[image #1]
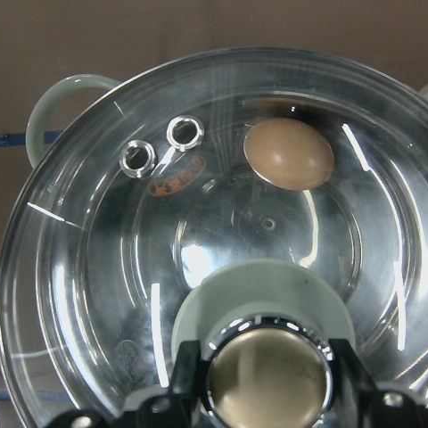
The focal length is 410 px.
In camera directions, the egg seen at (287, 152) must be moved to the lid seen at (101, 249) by 0.107m to the left, 0.057m down and 0.014m back.
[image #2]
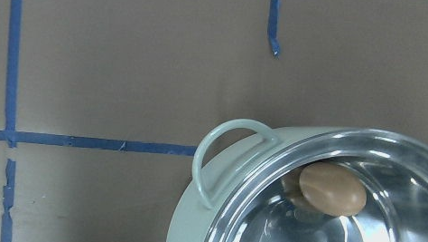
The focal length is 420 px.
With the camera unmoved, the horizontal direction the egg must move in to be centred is left.
